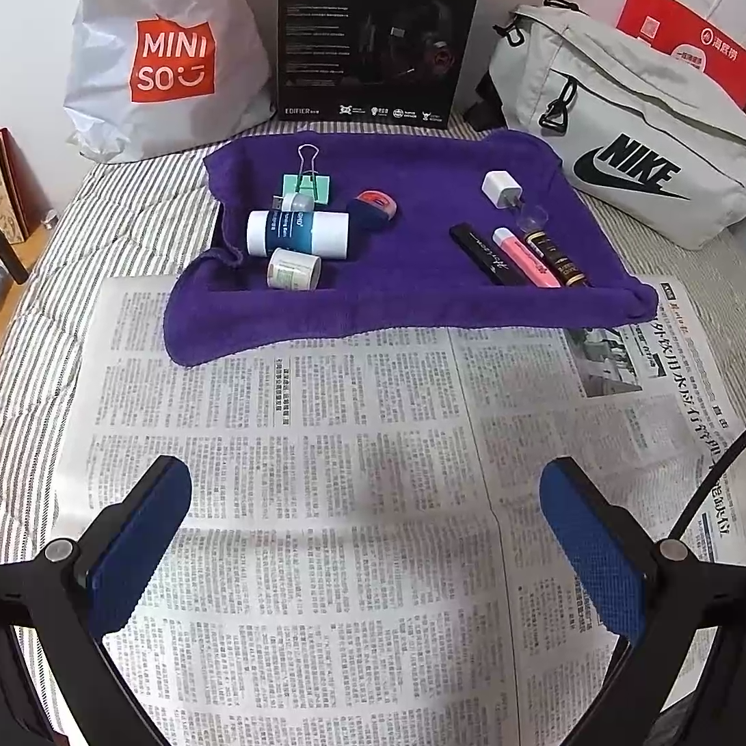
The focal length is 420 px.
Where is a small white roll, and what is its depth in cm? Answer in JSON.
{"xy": [292, 269], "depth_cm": 28.2}
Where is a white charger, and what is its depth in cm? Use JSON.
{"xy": [501, 188], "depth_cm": 36.5}
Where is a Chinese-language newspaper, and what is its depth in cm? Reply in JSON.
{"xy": [344, 481], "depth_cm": 23.2}
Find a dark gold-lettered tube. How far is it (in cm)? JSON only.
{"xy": [556, 258], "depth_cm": 33.7}
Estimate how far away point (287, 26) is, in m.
0.349
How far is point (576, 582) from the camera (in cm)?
20.0
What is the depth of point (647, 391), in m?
0.284
